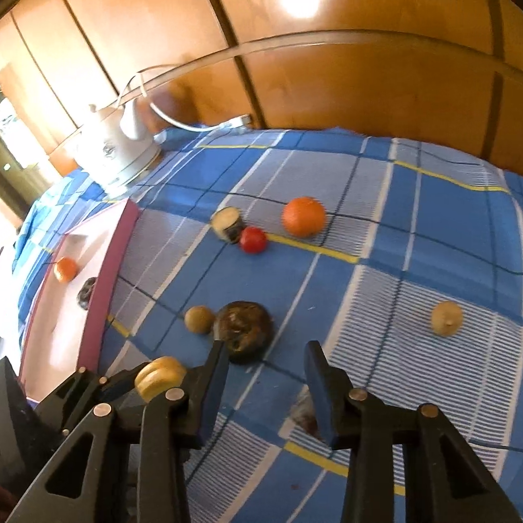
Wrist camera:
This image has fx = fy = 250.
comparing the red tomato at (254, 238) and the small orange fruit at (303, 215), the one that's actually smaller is the red tomato.
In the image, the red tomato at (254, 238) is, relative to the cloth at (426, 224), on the left.
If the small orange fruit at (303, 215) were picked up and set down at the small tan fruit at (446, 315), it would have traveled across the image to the right.
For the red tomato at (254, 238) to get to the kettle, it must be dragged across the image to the left.
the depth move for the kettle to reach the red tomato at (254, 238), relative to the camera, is closer
